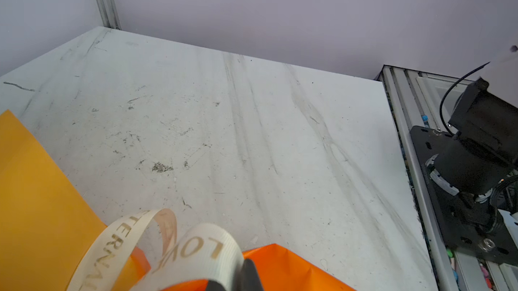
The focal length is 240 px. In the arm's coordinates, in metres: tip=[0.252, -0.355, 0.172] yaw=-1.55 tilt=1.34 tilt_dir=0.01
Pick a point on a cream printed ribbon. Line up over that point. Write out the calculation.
Cream printed ribbon: at (208, 256)
Spot straight below the gripper: below the image
Error right in the image: about -0.011 m
Error up in the image: about 0.003 m
Image right, in the arm's axes = (cos(yaw), sin(yaw)) = (cos(-1.55), sin(-1.55)) = (0.021, -1.000)
Image up, in the arm's axes = (-sin(yaw), cos(yaw)) = (1.000, 0.021)
Move = error right * image right + error up * image up = -0.011 * (0.021, -1.000) + 0.003 * (1.000, 0.021) = (0.003, 0.011) m
New position = tip + move = (0.252, -0.355) + (0.003, 0.011) = (0.255, -0.344) m
Length of the move = sqrt(0.003^2 + 0.011^2) = 0.011 m
Lined up already (within 0.02 m)? 0.011 < 0.02, so yes
